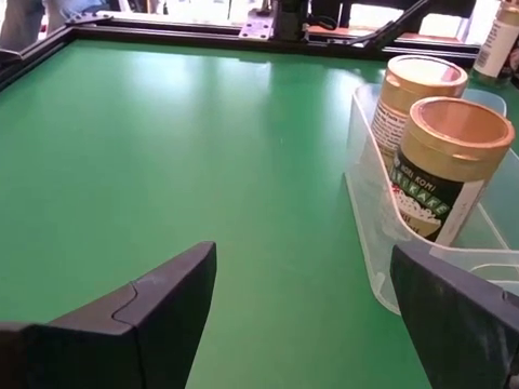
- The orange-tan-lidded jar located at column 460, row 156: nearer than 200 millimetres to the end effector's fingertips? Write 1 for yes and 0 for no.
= 1
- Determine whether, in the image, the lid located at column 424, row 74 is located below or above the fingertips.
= above
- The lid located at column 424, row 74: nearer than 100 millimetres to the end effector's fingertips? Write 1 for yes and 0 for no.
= 0
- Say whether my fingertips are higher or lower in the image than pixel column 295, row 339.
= higher
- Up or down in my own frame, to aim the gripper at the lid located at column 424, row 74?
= up
